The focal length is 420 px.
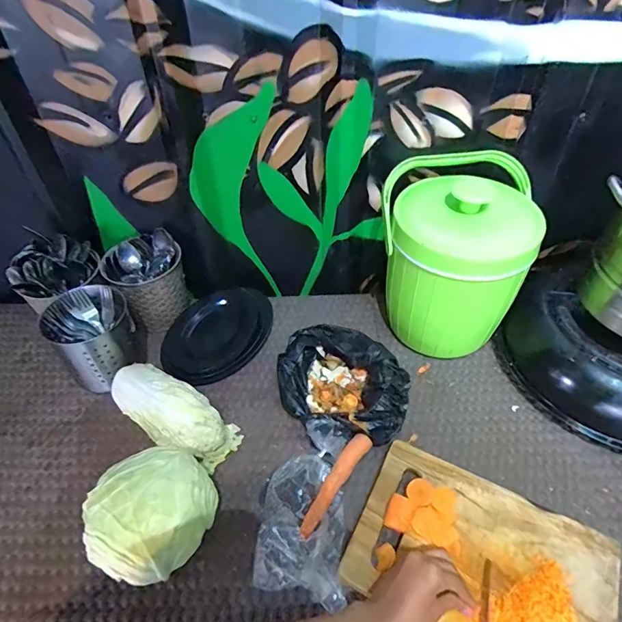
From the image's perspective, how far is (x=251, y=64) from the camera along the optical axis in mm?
617

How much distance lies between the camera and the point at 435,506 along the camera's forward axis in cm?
55.2

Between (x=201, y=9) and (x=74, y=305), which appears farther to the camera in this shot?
(x=74, y=305)

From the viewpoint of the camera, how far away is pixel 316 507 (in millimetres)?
556

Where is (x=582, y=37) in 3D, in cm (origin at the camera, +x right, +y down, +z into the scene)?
(38.3, -38.5, 59.3)

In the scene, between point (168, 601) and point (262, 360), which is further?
point (262, 360)

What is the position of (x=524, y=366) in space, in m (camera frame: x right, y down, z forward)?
(0.359, 0.093, 0.707)

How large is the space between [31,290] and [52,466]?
0.903ft

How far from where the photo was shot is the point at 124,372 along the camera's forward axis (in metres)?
0.66

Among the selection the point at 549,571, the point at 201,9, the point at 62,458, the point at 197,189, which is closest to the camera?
the point at 549,571

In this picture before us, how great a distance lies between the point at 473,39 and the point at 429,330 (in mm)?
424

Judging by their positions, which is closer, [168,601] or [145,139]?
[168,601]

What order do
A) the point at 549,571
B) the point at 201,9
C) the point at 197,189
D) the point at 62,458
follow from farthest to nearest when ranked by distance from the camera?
the point at 197,189, the point at 62,458, the point at 201,9, the point at 549,571

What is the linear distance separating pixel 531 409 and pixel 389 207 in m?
0.39

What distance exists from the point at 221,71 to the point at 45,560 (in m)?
0.72

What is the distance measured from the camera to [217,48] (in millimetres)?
610

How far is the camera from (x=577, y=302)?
66.0cm

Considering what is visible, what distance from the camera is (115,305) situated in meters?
0.70

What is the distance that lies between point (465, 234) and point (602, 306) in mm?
238

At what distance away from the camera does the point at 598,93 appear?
2.126 ft

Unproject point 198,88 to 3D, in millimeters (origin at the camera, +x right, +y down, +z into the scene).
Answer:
(-169, -334, 630)

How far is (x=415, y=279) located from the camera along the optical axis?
0.63 metres

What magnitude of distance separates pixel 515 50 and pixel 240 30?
1.267 feet
